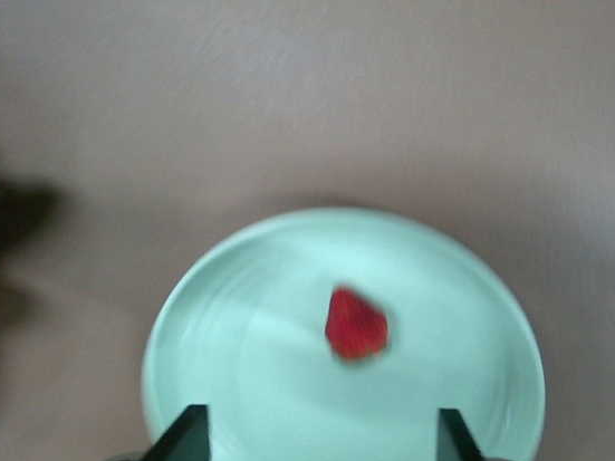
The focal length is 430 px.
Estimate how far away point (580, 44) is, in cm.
18.7
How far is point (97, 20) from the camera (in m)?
0.196
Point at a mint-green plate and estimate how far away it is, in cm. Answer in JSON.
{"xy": [323, 443], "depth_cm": 25.0}
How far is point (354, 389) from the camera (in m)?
0.239
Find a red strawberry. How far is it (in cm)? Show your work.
Position in the image: (355, 329)
Edge pixels: (328, 320), (387, 330)
Apparent size = sqrt((387 - 328)**2 + (330 - 320)**2) = 60 px
Actual size ~ 3.0 cm
Distance from the camera = focal length * actual size / apparent size = 430 * 3.0 / 60 = 21.5 cm
